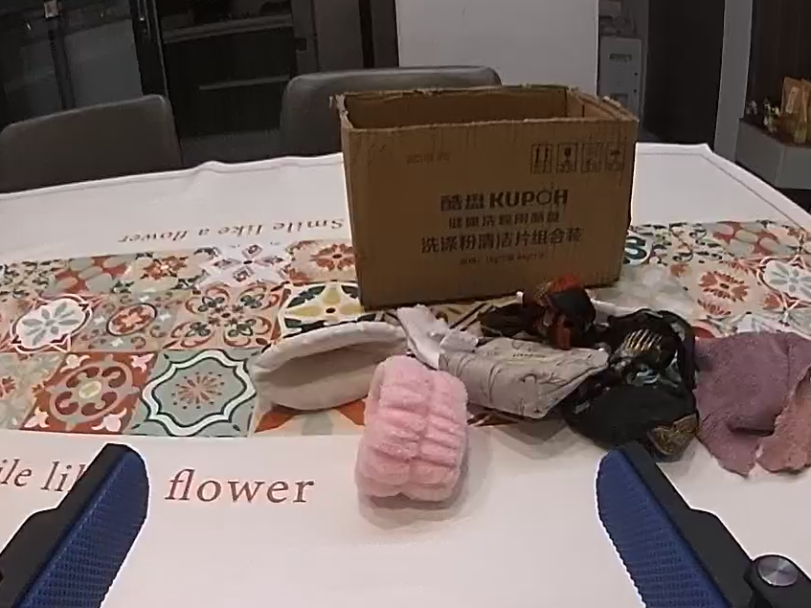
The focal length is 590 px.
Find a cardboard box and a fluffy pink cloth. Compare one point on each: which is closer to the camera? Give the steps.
Cardboard box: at (476, 194), depth ≈ 43.7 cm
Fluffy pink cloth: at (413, 445), depth ≈ 29.3 cm
Comparison: 29.3 < 43.7
Closer: fluffy pink cloth
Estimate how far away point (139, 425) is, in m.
0.378
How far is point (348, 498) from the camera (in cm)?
31.8
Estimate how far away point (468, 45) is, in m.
1.549
